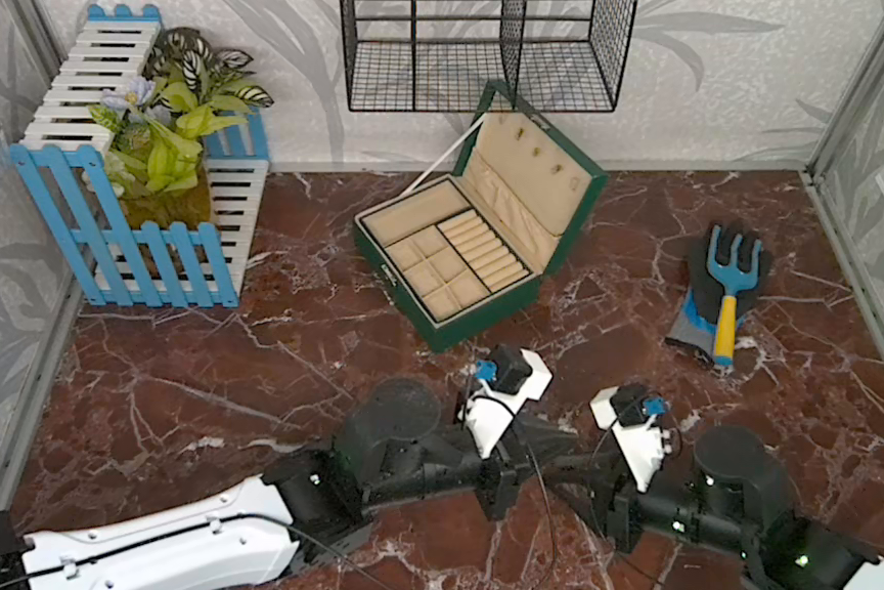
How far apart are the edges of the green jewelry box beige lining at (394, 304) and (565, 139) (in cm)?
31.4
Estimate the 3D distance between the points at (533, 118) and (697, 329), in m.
0.366
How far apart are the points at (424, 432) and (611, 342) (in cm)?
53.6
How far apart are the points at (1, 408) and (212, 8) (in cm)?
60.7
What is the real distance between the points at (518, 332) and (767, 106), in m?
0.553
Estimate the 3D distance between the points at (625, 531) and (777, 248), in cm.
60.9
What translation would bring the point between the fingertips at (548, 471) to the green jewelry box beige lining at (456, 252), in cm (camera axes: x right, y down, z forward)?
-8.5, -21.8, 27.6
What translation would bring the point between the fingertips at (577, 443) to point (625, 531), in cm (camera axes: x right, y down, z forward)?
4.3, 8.0, -0.2
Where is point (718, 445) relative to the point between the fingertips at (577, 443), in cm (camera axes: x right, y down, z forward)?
10.9, -1.3, -5.4
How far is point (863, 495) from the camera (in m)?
0.899
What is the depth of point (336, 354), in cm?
101.3
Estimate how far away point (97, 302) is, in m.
1.059
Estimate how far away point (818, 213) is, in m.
1.205
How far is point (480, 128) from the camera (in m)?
1.104
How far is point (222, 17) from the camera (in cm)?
106.5
